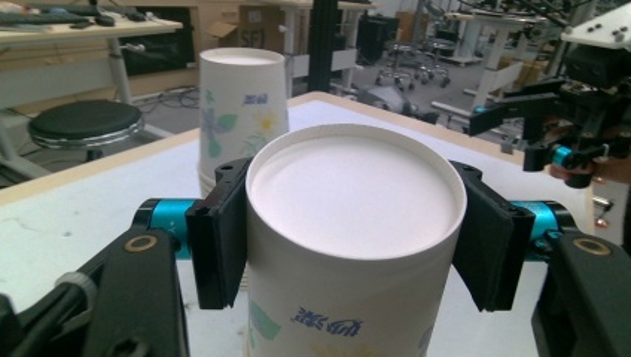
<question>I'm trying to figure out if the point at (109, 115) or the point at (606, 110) is closer to the camera. Which?</question>
<answer>The point at (606, 110)</answer>
<question>What's the z-distance of the point at (118, 228) from the camera? No need to be exact.</question>
<answer>Approx. 32 centimetres</answer>
<question>Along the viewing direction, how far away is the point at (515, 58)? No need to be exact.</question>
<answer>Approx. 300 centimetres</answer>
